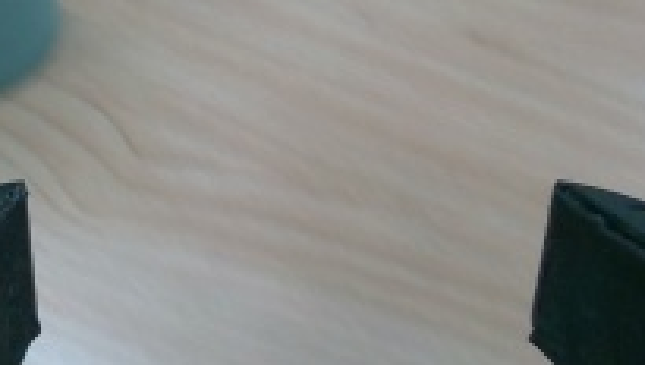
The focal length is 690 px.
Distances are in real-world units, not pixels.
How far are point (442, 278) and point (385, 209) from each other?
0.03 metres

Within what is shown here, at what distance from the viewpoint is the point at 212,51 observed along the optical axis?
24.0 centimetres

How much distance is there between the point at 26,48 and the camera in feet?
0.73

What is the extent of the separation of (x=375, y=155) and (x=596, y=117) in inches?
2.98

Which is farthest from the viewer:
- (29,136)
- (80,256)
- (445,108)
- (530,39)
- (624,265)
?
(530,39)

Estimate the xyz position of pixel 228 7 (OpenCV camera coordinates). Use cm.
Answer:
(-3.6, -6.6, 25.6)

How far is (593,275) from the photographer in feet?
0.29

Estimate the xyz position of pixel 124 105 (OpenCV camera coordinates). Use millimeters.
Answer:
(-66, -26, 221)

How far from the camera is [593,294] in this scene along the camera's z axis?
0.09 metres

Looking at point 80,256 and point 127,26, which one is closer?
point 80,256

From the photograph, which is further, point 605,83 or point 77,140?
point 605,83

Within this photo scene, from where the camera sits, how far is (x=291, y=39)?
0.25 metres

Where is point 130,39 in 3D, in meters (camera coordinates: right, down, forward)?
(-0.070, -0.052, 0.241)

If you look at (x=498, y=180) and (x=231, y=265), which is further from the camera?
(x=498, y=180)

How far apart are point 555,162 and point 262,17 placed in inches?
4.46

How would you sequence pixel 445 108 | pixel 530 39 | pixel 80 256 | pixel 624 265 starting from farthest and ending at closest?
pixel 530 39 → pixel 445 108 → pixel 80 256 → pixel 624 265

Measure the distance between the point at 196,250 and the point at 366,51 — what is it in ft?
0.33

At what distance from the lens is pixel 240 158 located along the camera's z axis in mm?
211

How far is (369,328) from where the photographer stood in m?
0.18

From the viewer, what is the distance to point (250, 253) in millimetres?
191

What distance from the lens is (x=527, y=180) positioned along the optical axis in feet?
0.71

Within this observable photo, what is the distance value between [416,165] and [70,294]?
110 mm
